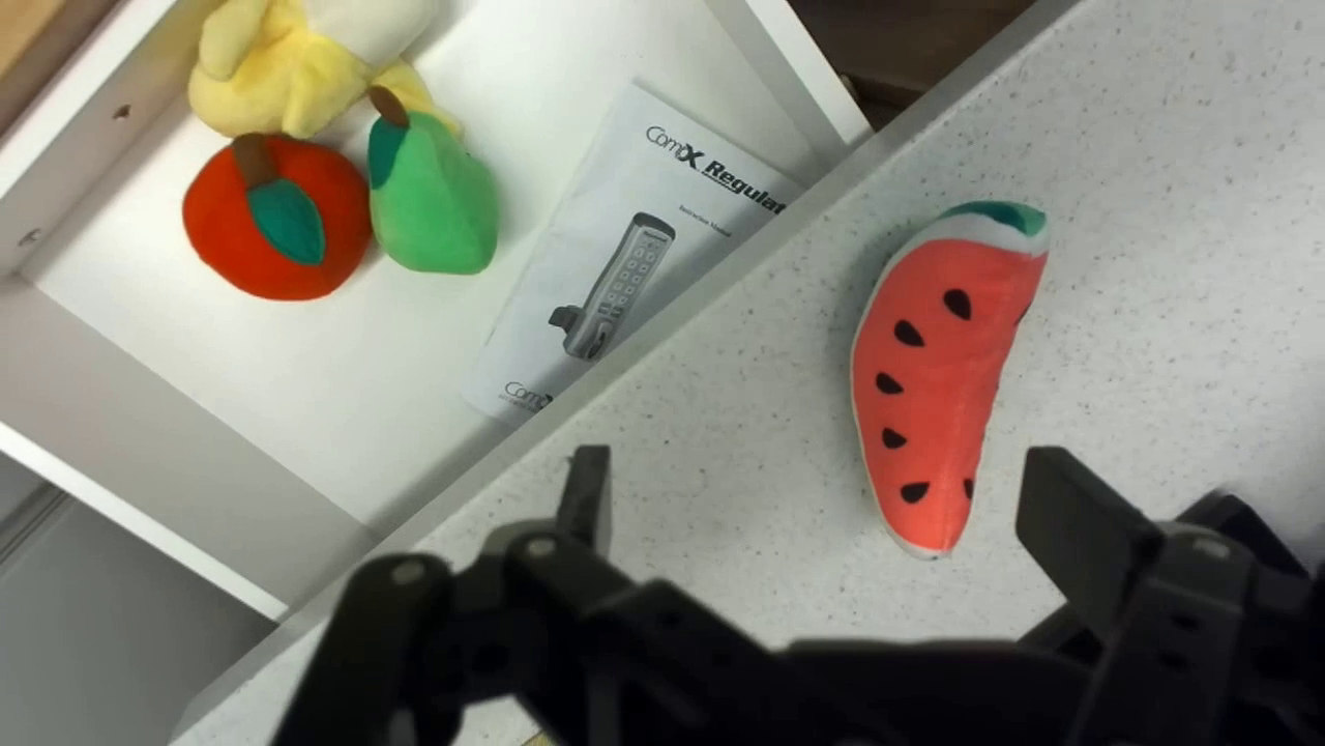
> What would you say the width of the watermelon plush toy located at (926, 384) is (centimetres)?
Approximately 5.0 centimetres
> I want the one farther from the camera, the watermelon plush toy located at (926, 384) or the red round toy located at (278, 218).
The red round toy
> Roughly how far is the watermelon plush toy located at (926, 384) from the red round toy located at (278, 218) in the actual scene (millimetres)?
Approximately 286 millimetres
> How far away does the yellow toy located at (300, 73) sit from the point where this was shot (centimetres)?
Approximately 32.7 centimetres
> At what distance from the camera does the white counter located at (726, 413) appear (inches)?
Approximately 12.0 inches
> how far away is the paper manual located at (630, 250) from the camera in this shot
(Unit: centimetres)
Approximately 43.1 centimetres
